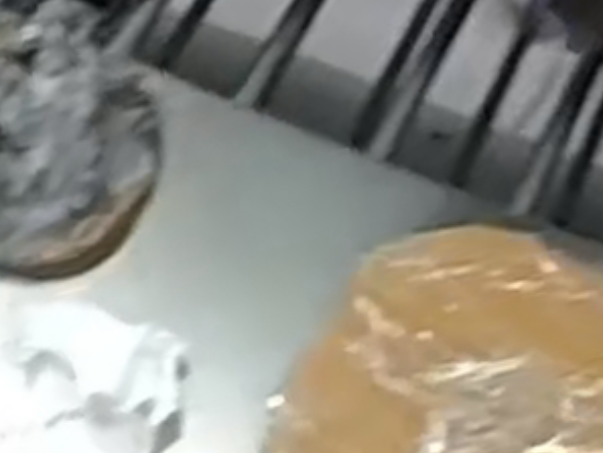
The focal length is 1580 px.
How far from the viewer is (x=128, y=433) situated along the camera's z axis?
562mm

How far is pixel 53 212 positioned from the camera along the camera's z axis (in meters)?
0.61

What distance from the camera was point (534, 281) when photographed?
0.62m

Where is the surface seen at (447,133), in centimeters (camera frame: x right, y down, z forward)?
(8.9, -5.6, 97.9)

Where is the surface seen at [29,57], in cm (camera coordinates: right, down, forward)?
(-10.3, -6.3, 59.8)

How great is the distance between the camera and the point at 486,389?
580mm

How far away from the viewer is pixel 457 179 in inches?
38.78

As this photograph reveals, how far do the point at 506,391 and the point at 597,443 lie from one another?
0.126 ft

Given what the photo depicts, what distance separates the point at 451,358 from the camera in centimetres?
58.9

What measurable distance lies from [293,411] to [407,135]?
1.398ft

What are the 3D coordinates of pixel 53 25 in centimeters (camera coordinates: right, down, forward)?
(-9.5, -7.7, 60.9)

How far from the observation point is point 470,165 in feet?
3.23

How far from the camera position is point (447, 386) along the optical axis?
580mm

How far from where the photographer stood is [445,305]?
1.989ft
